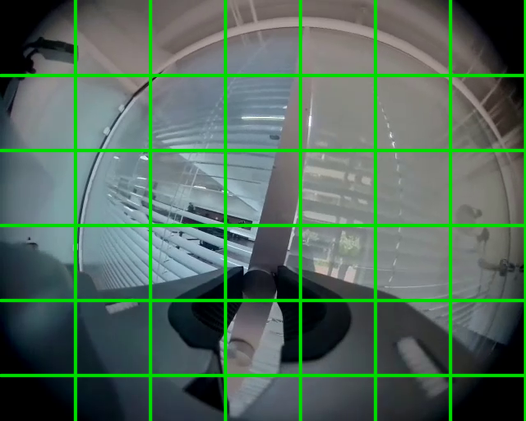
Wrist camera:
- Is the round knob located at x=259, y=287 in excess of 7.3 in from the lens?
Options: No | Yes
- No
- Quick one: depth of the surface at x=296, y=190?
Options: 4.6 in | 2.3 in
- 4.6 in
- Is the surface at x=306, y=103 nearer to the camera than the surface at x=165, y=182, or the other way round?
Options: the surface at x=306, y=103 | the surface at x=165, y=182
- the surface at x=306, y=103
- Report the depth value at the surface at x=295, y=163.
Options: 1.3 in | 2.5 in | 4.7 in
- 4.7 in
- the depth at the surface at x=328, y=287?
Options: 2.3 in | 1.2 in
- 2.3 in
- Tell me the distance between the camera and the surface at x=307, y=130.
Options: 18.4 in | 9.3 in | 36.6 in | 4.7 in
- 4.7 in
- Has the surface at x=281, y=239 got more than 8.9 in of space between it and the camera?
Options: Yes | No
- No
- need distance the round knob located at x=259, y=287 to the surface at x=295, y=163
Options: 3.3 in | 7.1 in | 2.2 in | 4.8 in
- 4.8 in
